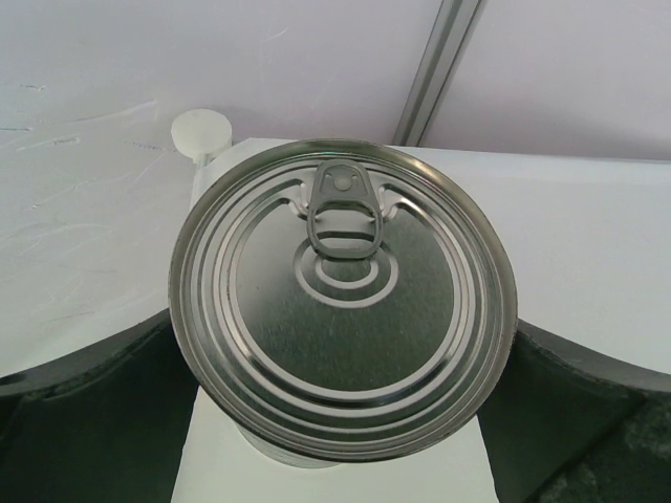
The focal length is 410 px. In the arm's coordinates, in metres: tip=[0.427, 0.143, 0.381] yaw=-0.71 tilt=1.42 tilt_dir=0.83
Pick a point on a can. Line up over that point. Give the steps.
Can: at (343, 298)
Where the gripper would land: (332, 303)
Error right in the image ≈ -0.004 m
Error up in the image ≈ -0.020 m
Image right, in the arm's axes = (cos(yaw), sin(yaw)) = (cos(-0.71), sin(-0.71)) = (0.758, -0.652)
Image up, in the arm's axes = (-sin(yaw), cos(yaw)) = (0.652, 0.758)
Move = error right · image right + error up · image up = -0.004 · (0.758, -0.652) + (-0.020) · (0.652, 0.758) = (-0.016, -0.013) m
New position = tip + move = (0.427, 0.143) + (-0.016, -0.013) = (0.411, 0.130) m
Length of the move = √((-0.016)² + (-0.013)²) = 0.021 m
Lined up before moving (within 0.02 m)? 0.021 ≥ 0.02, so no
